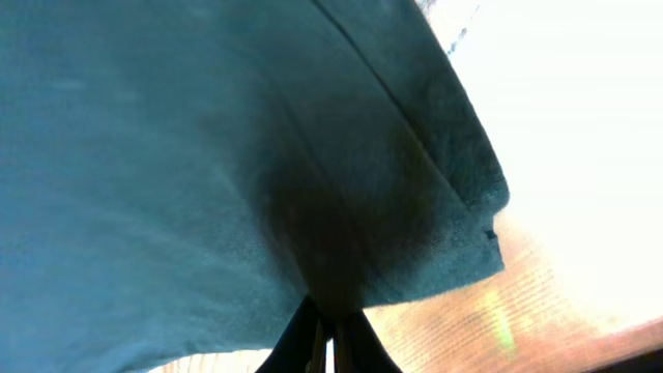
the spot at (281, 97) observed depth - 3.5 inches.
camera range to the spot at (208, 179) - 4.2 inches.
the spot at (584, 63) z-depth - 3.0 inches.
est. distance the spot at (281, 97) to the spot at (38, 331) - 6.5 inches.
straight-line distance the spot at (179, 213) to the spot at (584, 63) - 4.9 inches.
the spot at (190, 357) distance from viewpoint - 6.3 inches.
